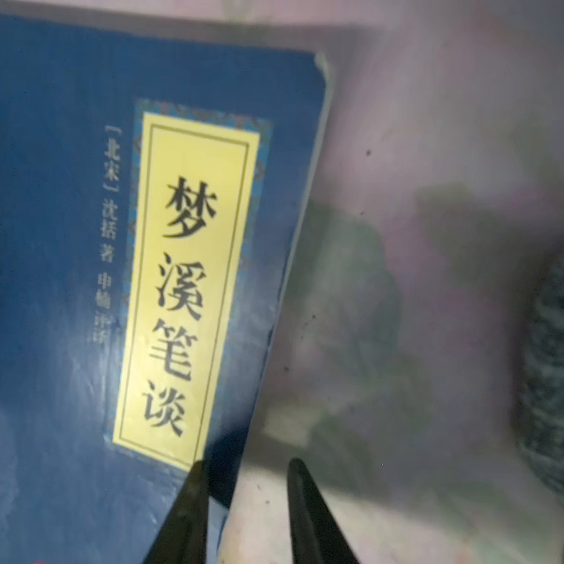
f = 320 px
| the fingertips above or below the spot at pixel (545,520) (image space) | above |
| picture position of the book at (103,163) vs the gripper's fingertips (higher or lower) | higher |
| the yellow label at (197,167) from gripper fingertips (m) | 0.081 |
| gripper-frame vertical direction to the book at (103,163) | up |
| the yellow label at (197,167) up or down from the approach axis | up |
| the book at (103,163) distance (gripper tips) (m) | 0.091 |
